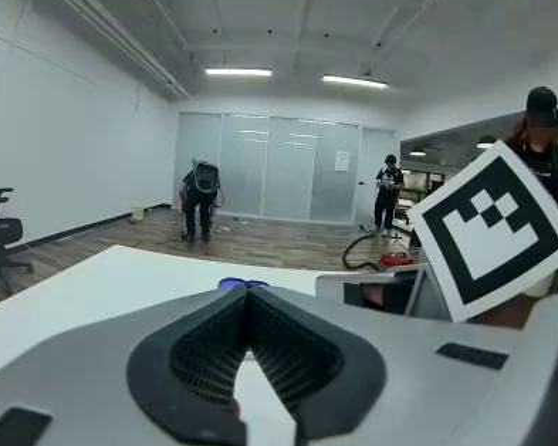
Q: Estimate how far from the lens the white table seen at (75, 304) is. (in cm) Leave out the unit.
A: 28.3
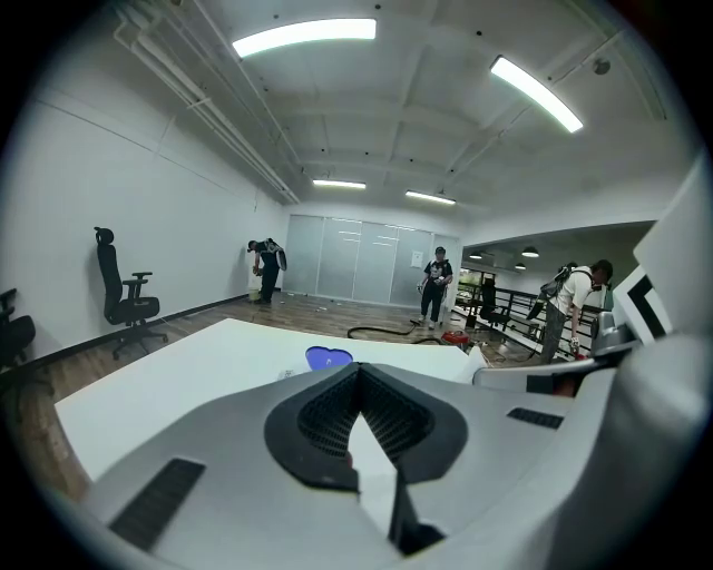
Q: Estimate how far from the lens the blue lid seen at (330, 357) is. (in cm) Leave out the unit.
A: 35.1
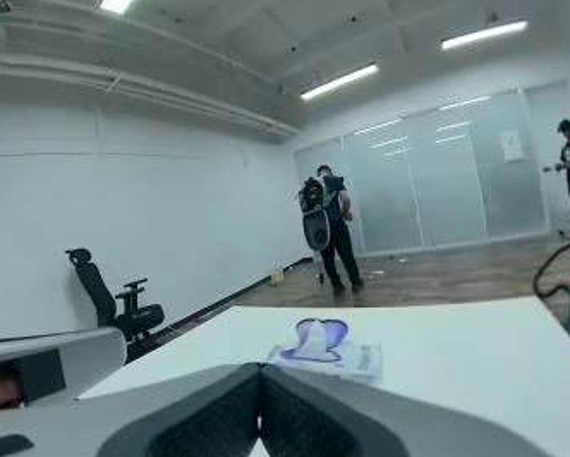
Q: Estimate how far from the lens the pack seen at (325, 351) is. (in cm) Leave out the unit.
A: 42.8
